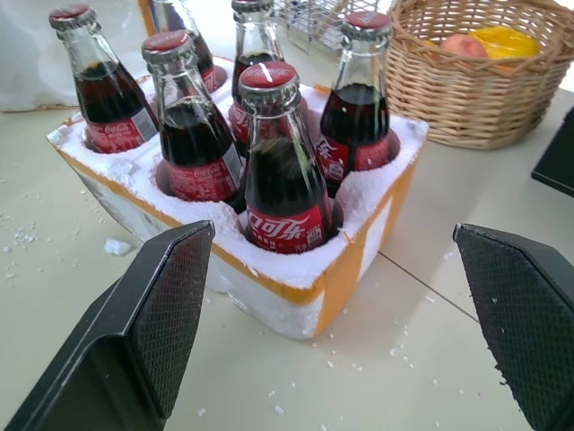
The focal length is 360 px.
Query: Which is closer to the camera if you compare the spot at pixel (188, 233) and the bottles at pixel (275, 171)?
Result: I'd say the spot at pixel (188, 233).
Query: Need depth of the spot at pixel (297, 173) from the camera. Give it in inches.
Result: Close to 7in.
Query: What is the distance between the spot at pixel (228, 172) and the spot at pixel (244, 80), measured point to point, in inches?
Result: Around 3in.
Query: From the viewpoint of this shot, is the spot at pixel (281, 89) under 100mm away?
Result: No.
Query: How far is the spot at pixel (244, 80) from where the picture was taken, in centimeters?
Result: Around 16cm.
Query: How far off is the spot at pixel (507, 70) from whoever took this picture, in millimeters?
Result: 336mm from the camera.
